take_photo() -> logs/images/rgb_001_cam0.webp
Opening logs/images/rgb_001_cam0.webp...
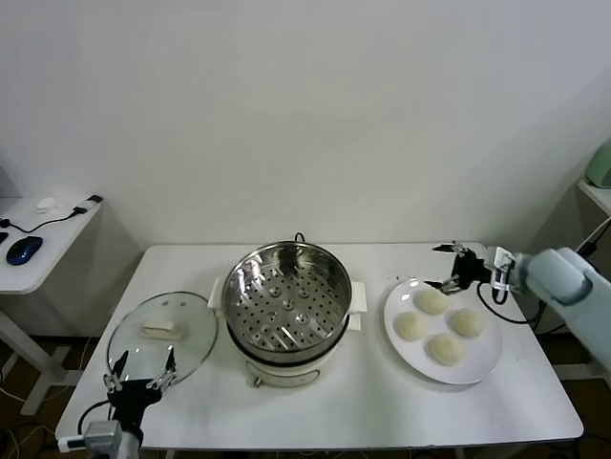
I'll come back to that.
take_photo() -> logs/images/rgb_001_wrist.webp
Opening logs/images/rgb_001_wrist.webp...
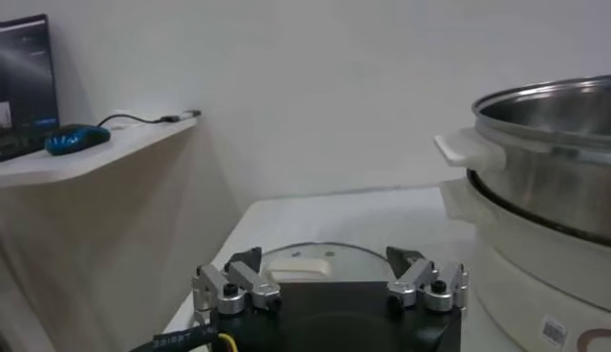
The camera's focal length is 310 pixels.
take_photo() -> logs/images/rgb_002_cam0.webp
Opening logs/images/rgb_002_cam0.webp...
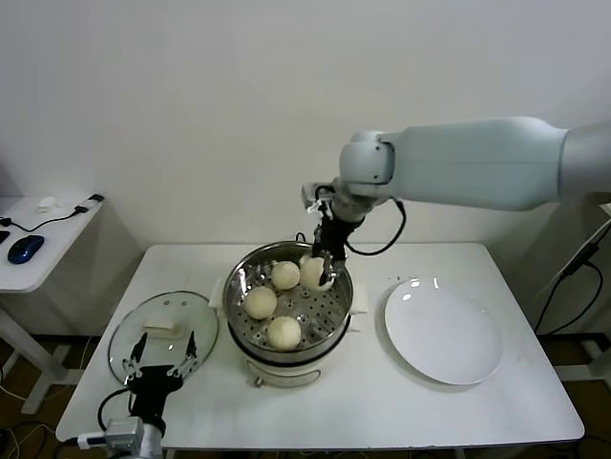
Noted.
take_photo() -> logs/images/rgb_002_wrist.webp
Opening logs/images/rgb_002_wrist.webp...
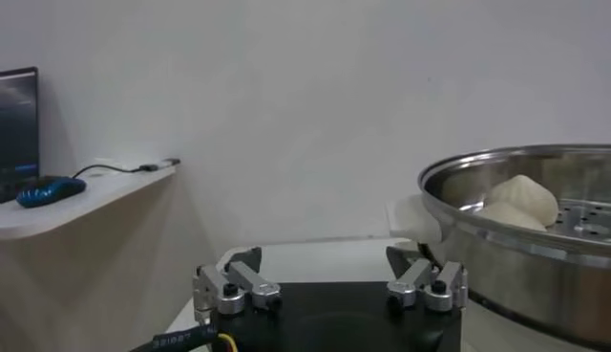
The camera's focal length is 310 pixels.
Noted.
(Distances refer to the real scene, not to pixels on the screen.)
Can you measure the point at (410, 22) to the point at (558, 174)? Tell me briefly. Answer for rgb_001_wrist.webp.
Close to 44.5 centimetres.
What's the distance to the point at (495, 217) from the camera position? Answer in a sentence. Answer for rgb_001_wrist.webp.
It's roughly 28.1 centimetres from the lens.
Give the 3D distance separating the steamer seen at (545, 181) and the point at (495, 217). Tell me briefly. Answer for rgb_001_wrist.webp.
Roughly 6.0 centimetres in a straight line.
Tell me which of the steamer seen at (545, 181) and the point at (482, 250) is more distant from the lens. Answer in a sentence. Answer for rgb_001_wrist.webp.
It would be the point at (482, 250).
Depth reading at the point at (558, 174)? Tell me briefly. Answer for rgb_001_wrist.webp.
Somewhere near 22.0 centimetres.
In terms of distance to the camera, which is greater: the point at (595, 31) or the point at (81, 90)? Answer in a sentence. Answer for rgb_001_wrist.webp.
The point at (81, 90) is the more distant one.
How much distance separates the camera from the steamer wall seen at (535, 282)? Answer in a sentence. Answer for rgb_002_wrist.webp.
That's 20.8 centimetres.
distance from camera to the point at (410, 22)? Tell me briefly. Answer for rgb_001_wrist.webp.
About 56.6 centimetres.
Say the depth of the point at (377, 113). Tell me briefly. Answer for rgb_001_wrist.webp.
Looks like 63.5 centimetres.
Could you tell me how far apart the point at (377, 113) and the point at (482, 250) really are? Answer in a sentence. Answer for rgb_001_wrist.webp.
My estimate is 36.9 centimetres.
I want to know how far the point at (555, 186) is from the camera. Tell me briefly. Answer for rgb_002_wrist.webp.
39.9 centimetres or so.
